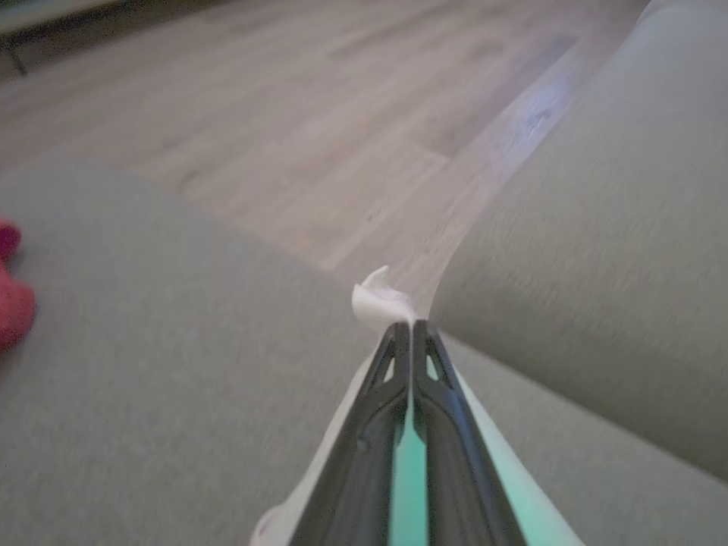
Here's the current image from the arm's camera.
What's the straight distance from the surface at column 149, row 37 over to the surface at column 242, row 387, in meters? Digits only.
1.903
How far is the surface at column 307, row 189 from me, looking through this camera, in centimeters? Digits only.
93.8
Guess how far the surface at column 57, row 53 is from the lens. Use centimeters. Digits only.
155.3
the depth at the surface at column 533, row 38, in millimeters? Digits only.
1585
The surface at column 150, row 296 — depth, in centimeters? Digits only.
26.0
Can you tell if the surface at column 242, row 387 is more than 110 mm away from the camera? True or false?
true
